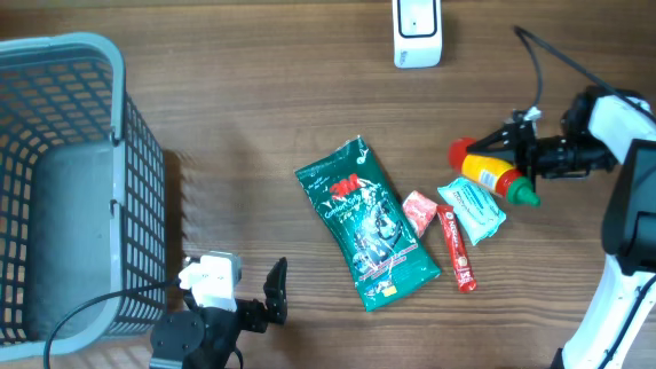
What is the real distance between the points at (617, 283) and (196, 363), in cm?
47.0
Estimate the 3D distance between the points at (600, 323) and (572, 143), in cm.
28.4
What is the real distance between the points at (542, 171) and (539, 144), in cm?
4.0
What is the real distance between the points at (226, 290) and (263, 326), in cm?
6.8
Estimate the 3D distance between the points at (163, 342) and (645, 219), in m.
0.517
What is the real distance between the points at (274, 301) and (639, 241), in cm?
43.4
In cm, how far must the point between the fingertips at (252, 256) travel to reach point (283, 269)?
5.4
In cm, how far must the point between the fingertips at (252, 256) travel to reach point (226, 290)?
8.1
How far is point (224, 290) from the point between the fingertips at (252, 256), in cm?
8.4
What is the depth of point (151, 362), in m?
0.535
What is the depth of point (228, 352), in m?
0.644
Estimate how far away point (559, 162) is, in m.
0.779
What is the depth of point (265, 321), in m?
0.690
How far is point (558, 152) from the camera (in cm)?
77.7
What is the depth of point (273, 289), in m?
0.666
